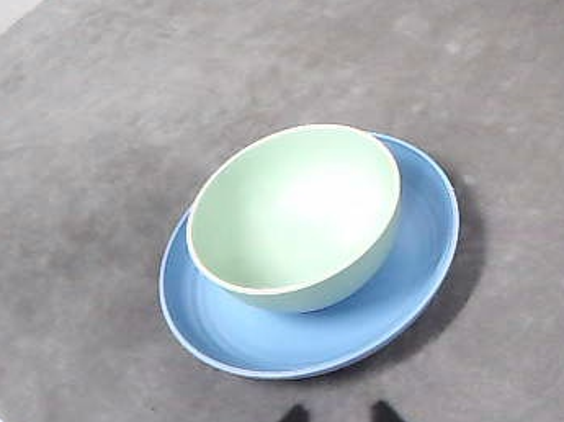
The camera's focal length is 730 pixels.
- plate position in the image: (291, 336)
- range to the spot at pixel (2, 362): 521 millimeters
- pixel of the bowl: (295, 213)
